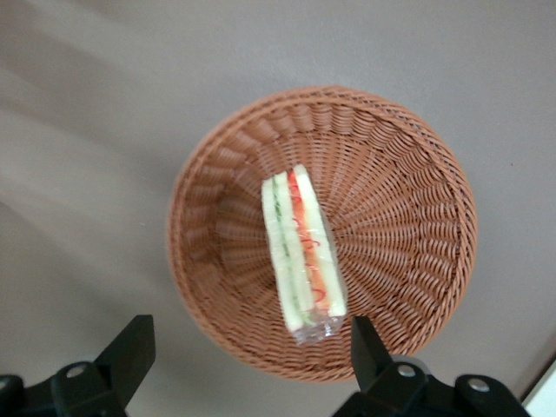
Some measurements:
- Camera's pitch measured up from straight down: 11°
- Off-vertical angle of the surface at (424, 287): 27°
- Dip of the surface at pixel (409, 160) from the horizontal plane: 67°
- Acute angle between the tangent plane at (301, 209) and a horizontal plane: 39°
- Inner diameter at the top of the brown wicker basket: 272 millimetres
